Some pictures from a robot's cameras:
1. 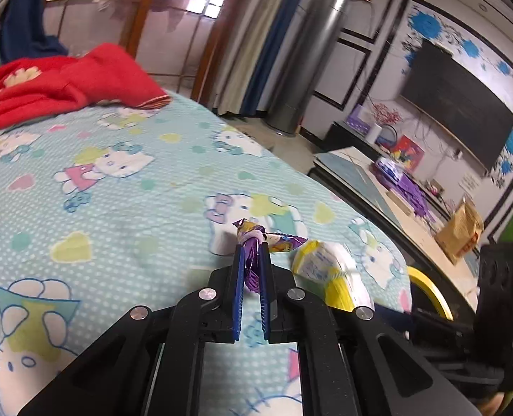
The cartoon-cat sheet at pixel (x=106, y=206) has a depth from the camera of 16.4 cm.
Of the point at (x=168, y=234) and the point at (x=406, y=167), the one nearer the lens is the point at (x=168, y=234).
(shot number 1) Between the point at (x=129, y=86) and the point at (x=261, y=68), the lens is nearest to the point at (x=129, y=86).
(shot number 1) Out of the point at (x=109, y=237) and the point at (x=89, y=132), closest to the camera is the point at (x=109, y=237).
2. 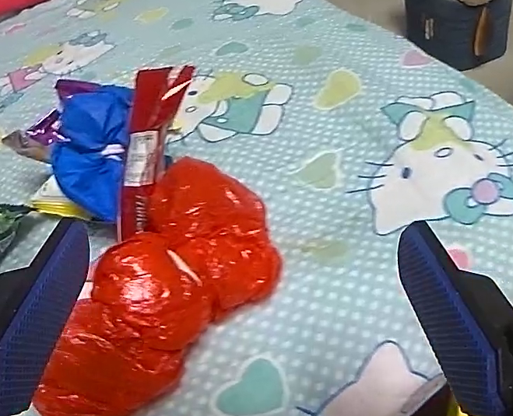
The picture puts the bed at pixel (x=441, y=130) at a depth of 27.5 cm.
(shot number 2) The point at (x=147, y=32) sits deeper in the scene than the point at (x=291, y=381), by 23.7 cm.
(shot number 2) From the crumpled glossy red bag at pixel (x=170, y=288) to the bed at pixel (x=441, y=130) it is 18.8 cm.
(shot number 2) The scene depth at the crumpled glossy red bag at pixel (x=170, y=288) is 18.4 cm.
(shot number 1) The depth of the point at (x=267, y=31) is 146.2 cm.
